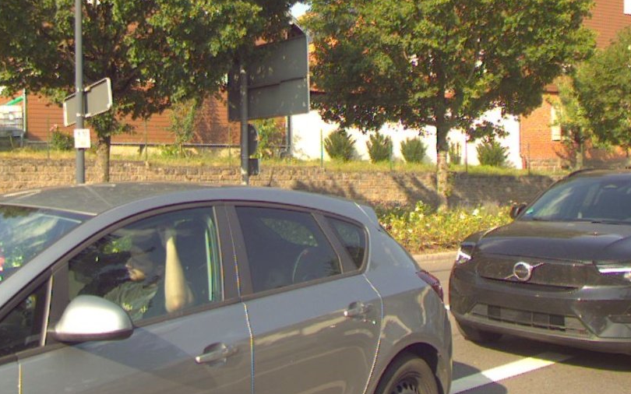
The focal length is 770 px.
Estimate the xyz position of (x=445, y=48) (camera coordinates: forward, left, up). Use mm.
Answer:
(17907, -2819, 3189)

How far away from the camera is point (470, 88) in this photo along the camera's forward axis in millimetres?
18552

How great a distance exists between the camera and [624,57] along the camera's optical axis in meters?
26.7

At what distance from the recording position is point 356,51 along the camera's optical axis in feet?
59.7

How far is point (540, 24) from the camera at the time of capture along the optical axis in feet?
59.3

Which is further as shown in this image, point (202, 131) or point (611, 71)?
point (202, 131)

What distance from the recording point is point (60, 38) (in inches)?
523

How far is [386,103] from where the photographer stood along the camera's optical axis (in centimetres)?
2060

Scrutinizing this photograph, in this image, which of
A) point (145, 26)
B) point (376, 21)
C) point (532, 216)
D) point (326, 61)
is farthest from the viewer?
point (326, 61)

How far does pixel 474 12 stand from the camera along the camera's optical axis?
61.1 feet

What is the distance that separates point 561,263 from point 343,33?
581 inches

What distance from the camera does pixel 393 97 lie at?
18564mm

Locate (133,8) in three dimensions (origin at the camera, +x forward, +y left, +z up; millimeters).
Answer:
(11784, 2841, 2844)

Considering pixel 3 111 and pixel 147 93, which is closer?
pixel 147 93

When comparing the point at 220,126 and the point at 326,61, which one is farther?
the point at 220,126

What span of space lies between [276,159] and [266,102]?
41.8 feet

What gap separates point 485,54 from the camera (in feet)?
73.1

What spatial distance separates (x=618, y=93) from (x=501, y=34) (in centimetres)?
844

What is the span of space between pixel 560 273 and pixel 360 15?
1301cm

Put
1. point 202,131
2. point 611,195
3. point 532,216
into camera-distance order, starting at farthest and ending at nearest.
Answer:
point 202,131
point 611,195
point 532,216

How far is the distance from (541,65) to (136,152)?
13.8 metres

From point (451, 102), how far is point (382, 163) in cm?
973

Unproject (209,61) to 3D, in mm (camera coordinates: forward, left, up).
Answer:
(12605, 1756, 2154)
